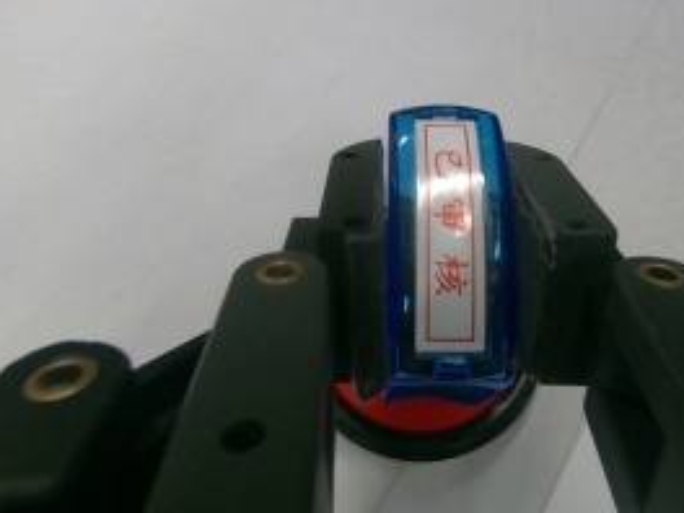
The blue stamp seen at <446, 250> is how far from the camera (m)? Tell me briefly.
Somewhere near 0.091 m.
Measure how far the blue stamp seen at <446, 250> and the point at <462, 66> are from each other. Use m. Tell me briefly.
Approximately 0.132 m.
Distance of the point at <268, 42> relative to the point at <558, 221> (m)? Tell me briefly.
I'd say 0.158 m.
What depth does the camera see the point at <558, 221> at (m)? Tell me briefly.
0.080 m from the camera.
